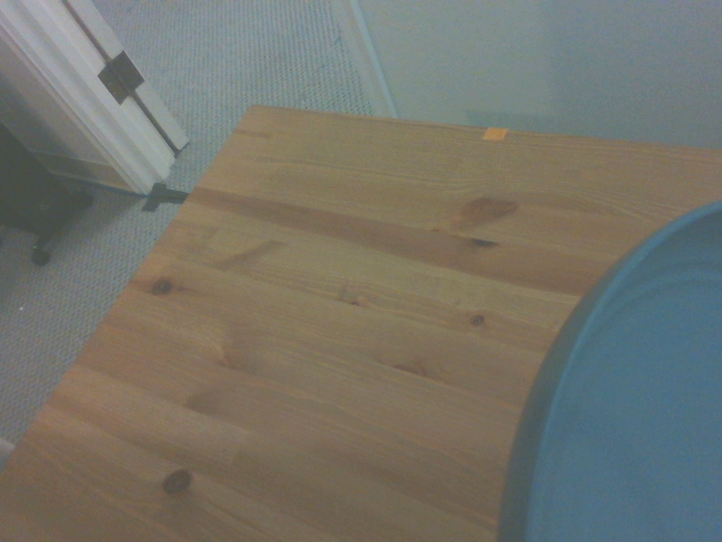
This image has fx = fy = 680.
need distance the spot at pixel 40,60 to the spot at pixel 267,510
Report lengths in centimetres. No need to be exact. ~157 centimetres
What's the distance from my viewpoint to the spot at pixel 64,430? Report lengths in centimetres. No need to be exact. ~64 centimetres
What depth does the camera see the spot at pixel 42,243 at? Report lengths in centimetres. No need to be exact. ~211 centimetres
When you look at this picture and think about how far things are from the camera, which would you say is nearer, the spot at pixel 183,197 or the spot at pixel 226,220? The spot at pixel 226,220
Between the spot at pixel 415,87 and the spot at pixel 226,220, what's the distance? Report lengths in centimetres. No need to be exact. ~54 centimetres
